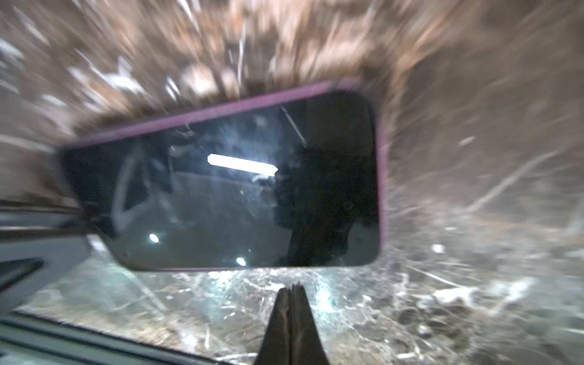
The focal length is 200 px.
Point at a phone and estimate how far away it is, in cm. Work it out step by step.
Pixel: (242, 184)
Edges: (214, 107), (230, 268)
Span in pixels = √((230 - 214)² + (268 - 107)²) = 162 px
Actual span ≈ 8.5 cm
Depth = focal length × actual span / span in pixels = 200 × 8.5 / 162 = 10.5 cm
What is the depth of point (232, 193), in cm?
10.1
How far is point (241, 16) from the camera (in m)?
0.075
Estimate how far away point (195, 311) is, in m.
0.142
